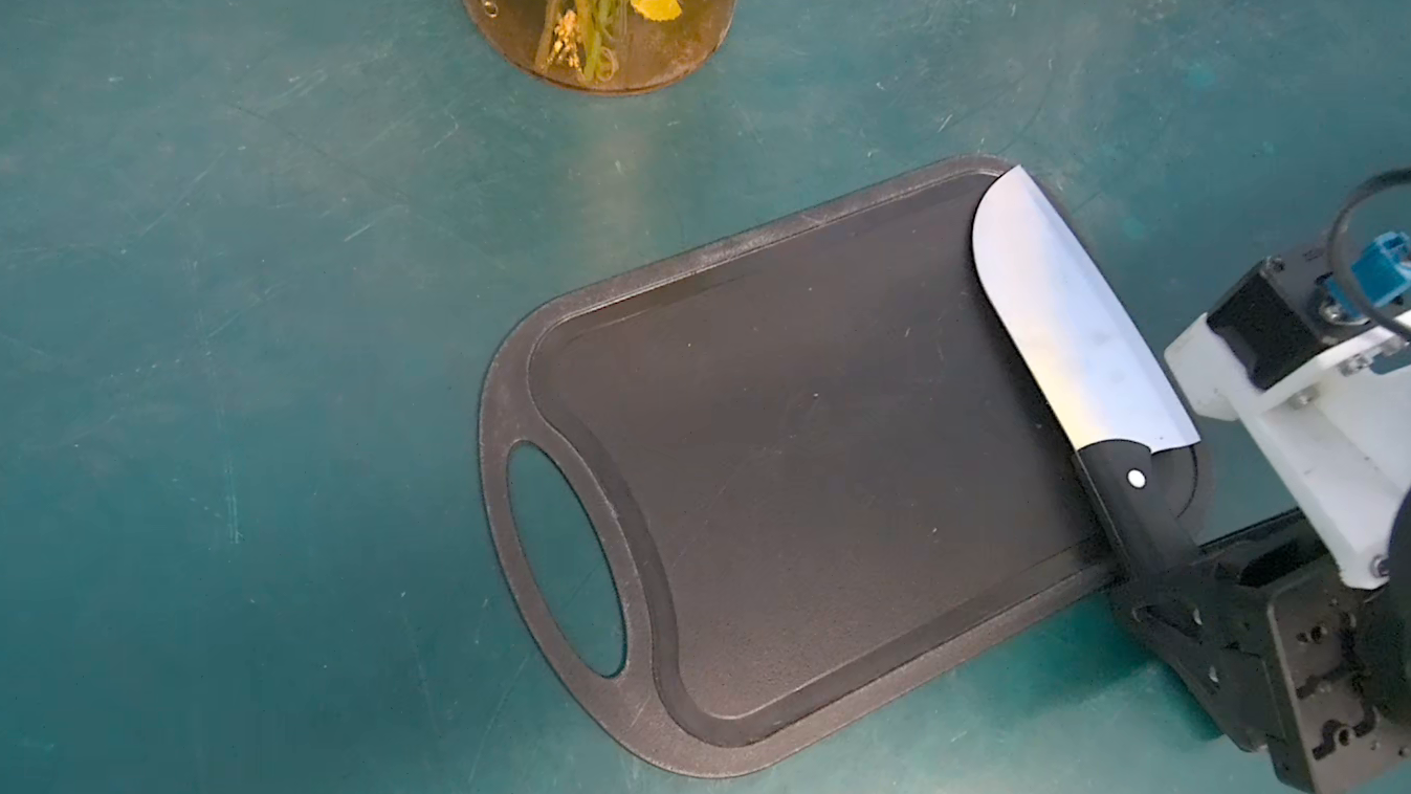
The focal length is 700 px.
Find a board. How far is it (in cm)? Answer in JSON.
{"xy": [816, 449], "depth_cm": 30.2}
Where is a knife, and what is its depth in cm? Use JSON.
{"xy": [1078, 329], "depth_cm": 32.1}
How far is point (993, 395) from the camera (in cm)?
31.8
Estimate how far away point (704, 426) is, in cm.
29.9
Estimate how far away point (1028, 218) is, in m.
0.34
